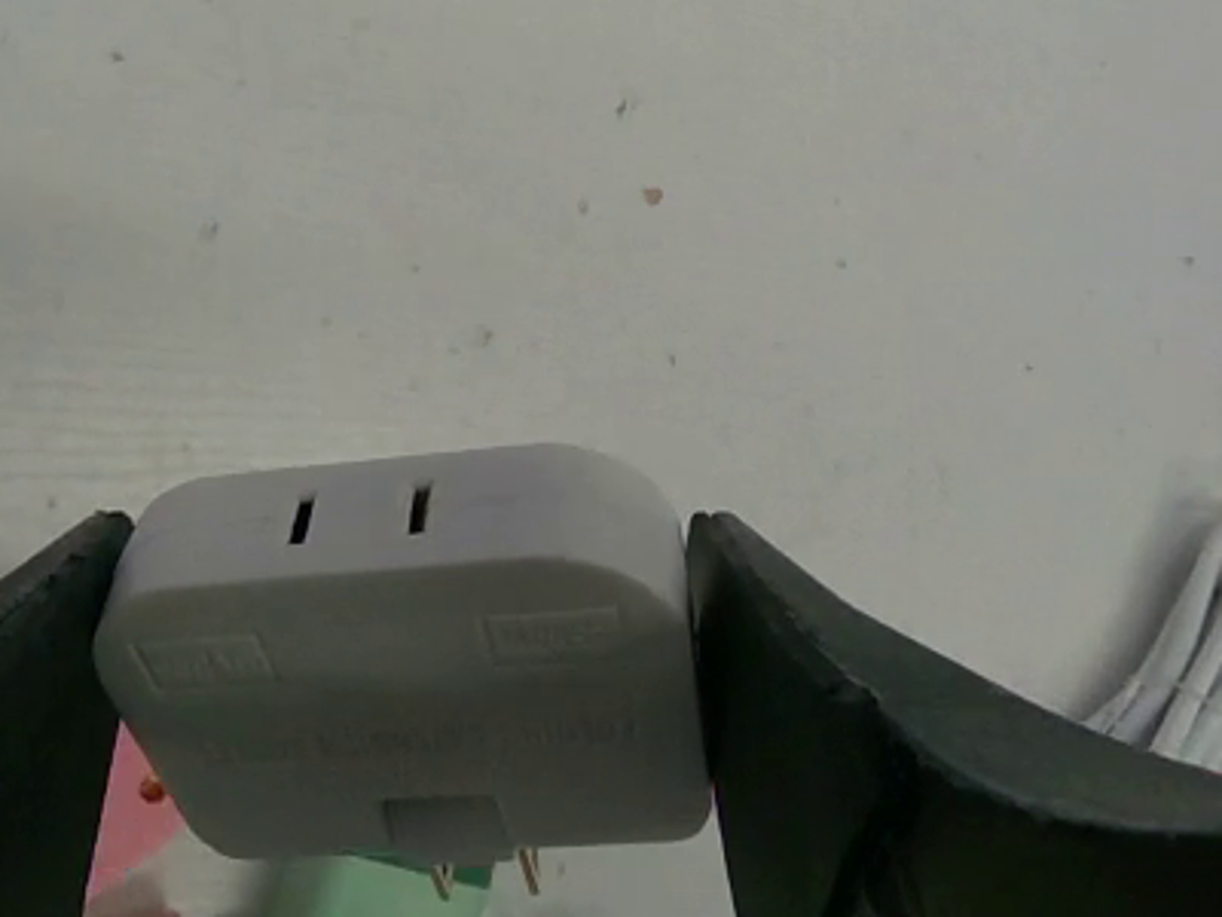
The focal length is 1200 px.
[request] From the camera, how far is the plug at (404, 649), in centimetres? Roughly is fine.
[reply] Looks like 12 cm.
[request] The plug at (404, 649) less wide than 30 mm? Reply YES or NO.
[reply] NO.
